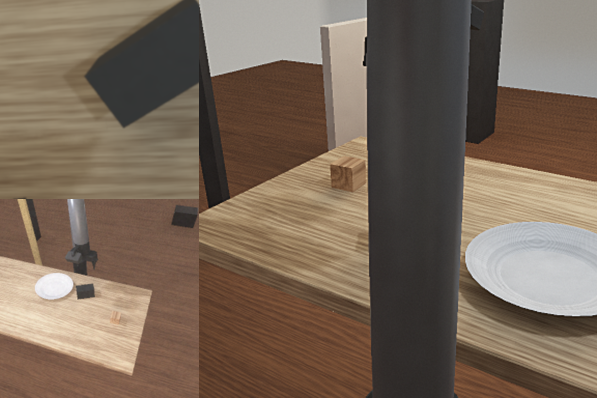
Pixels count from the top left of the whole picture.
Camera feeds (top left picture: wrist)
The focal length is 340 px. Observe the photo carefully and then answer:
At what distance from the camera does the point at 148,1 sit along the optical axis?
0.27 metres

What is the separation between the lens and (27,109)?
326 millimetres

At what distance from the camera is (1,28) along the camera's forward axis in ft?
0.99

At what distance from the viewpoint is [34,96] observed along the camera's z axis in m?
0.32

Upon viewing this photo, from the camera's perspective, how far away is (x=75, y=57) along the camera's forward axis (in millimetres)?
299

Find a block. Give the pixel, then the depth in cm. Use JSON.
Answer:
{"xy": [158, 62], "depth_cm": 22.7}

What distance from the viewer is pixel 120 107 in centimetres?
24.4

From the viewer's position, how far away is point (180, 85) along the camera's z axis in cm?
23.0

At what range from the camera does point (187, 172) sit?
32.0cm
